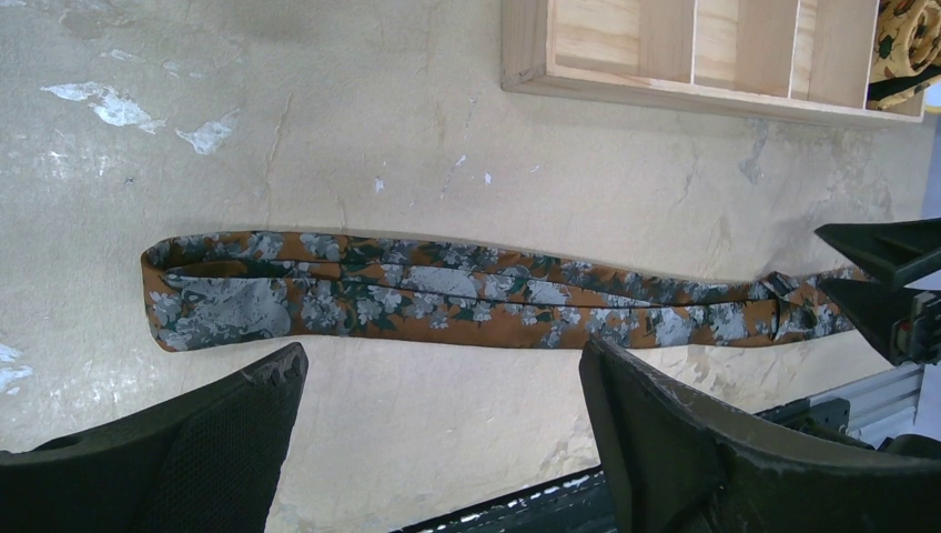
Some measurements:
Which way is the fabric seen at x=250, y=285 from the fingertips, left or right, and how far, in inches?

3.8 in left

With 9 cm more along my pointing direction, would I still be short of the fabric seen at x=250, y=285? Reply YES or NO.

NO

